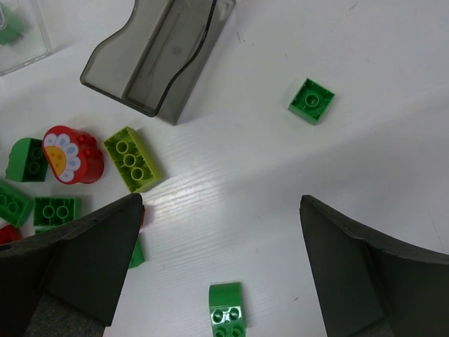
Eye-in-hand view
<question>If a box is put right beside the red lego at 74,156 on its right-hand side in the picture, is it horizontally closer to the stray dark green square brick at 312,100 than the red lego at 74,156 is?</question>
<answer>yes</answer>
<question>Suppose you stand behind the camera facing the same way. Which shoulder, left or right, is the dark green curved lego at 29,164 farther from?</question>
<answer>right</answer>
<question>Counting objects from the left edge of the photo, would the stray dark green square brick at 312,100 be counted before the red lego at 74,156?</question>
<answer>no</answer>
